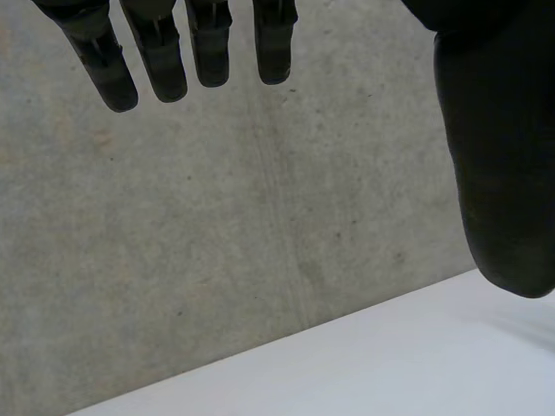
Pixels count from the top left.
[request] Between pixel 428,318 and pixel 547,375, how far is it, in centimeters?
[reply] 20 cm
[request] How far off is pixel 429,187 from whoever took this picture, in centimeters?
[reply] 77 cm
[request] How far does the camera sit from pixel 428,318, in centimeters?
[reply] 66 cm
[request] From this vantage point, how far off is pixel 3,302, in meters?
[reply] 0.60 m
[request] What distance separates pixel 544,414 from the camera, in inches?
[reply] 16 in
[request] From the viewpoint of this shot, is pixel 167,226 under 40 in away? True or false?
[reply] true
